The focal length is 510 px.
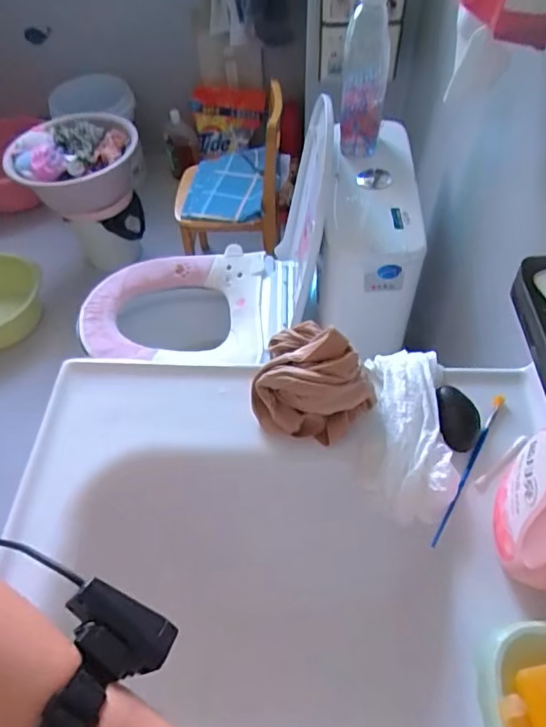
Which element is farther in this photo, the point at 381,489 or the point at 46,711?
the point at 381,489

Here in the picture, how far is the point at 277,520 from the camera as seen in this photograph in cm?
46.8

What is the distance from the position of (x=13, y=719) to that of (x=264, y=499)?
251mm

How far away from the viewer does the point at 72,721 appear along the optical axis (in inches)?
10.69

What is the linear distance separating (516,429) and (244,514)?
0.870 feet

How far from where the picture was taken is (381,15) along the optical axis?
748 millimetres

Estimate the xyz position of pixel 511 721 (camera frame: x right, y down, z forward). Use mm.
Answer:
(149, 225, 323)

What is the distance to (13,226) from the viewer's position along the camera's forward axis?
2137 mm

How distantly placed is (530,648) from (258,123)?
205.9 cm

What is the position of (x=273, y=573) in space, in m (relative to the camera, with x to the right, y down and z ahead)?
(0.001, 0.191, 0.466)

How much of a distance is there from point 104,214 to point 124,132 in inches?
11.35

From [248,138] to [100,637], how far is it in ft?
6.762

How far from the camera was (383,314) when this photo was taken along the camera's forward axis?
0.840 meters

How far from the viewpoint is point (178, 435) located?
1.626 feet

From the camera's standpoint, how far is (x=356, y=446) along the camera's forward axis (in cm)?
46.0

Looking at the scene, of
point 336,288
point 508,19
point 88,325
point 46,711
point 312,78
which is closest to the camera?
point 46,711

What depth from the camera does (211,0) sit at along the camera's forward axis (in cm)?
181.8

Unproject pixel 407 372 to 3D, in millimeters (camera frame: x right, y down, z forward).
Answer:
(127, 8, 482)

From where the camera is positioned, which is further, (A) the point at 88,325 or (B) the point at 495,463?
(A) the point at 88,325

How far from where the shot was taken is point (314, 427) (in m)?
0.466

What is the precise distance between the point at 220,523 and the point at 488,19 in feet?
1.742

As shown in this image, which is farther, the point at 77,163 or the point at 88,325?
the point at 77,163

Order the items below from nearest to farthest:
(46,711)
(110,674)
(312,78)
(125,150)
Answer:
1. (46,711)
2. (110,674)
3. (312,78)
4. (125,150)
